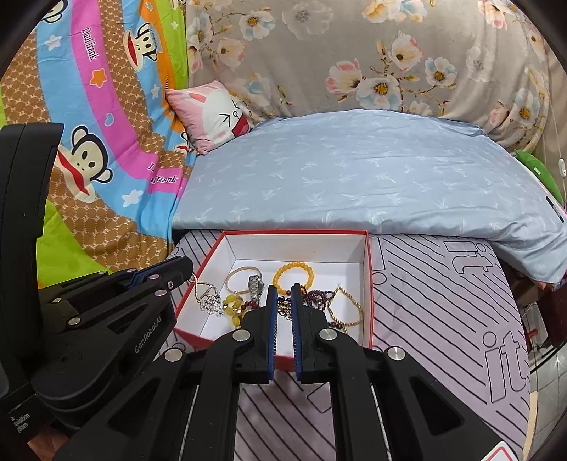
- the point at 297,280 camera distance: 331 millimetres
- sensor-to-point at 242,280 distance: 351 millimetres
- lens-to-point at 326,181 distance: 479 millimetres
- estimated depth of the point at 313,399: 196 millimetres
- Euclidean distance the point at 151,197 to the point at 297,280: 463 millimetres
